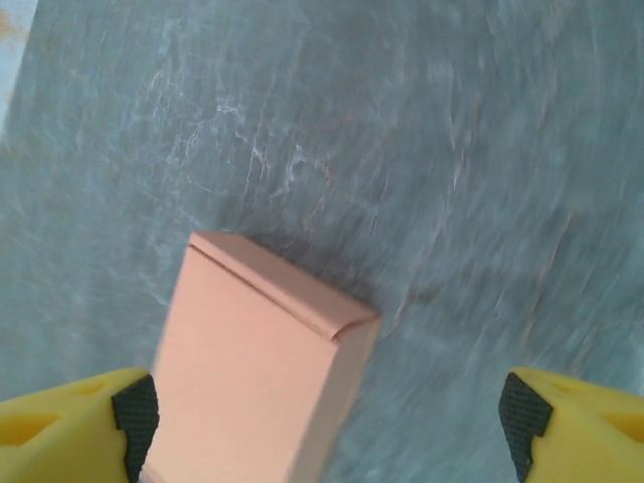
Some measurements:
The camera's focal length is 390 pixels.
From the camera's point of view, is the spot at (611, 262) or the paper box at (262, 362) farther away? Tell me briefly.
The paper box at (262, 362) is more distant.

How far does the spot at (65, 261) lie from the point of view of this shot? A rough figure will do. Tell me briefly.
Approximately 14 in.

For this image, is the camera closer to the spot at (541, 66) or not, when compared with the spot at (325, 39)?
yes

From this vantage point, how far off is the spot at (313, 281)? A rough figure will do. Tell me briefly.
Roughly 8 in from the viewpoint.

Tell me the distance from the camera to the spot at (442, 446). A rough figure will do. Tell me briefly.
About 7 in.

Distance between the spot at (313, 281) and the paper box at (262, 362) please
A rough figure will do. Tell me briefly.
My estimate is 2 in.

